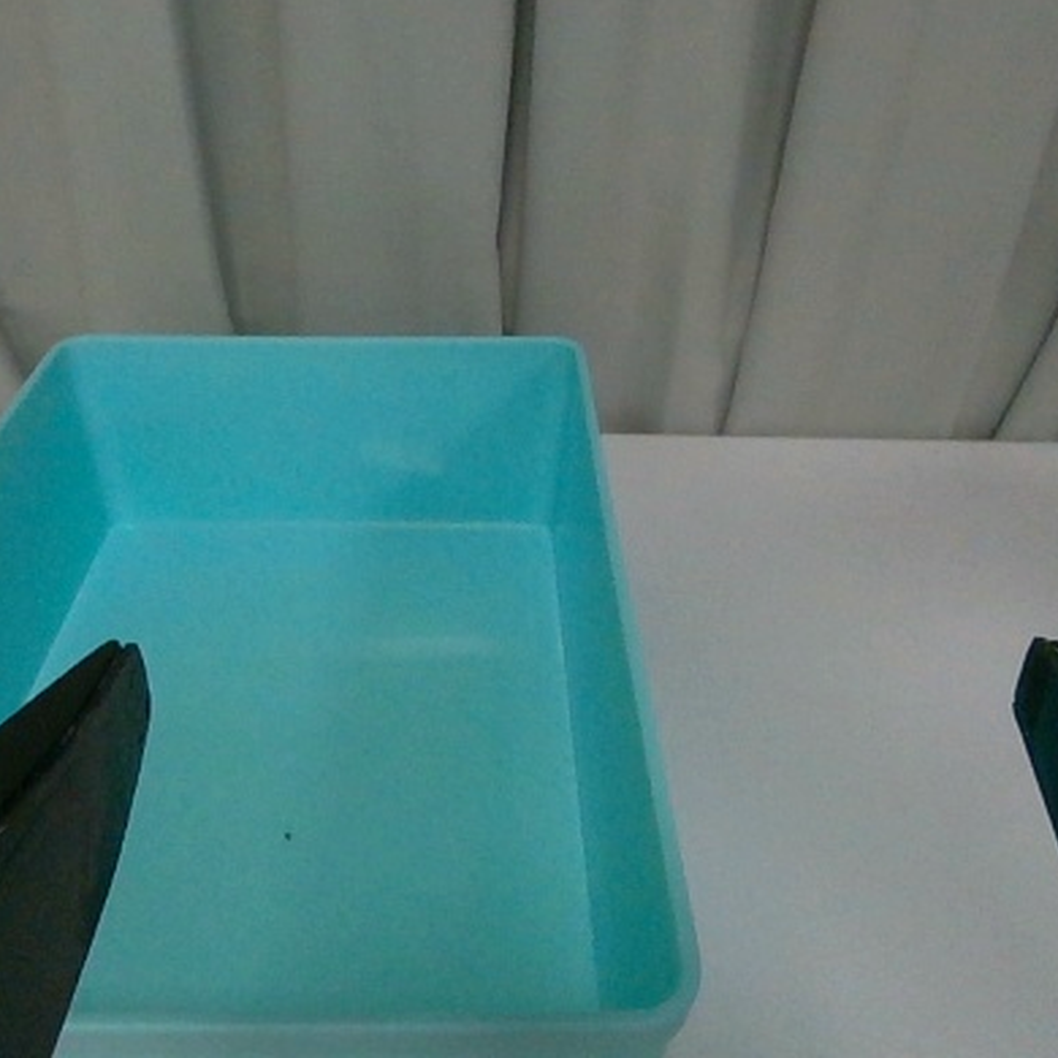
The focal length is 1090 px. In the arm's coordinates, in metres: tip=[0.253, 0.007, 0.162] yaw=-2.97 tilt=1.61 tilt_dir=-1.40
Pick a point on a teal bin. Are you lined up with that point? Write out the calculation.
Teal bin: pixel (400, 842)
Going straight down, the gripper lands: below the image
Error right in the image ≈ -0.028 m
Error up in the image ≈ 0.184 m
Image right, in the arm's axes = (cos(yaw), sin(yaw)) = (cos(-2.97), sin(-2.97)) = (-0.985, -0.171)
Image up, in the arm's axes = (-sin(yaw), cos(yaw)) = (0.171, -0.985)
Move = error right × image right + error up × image up = -0.028 × (-0.985, -0.171) + 0.184 × (0.171, -0.985) = (0.059, -0.176) m
Target = tip + move = (0.253, 0.007) + (0.059, -0.176) = (0.312, -0.169) m
Distance to move = √(0.059² + (-0.176)²) = 0.186 m
Lined up (within 0.02 m)? 0.186 ≥ 0.02, so no
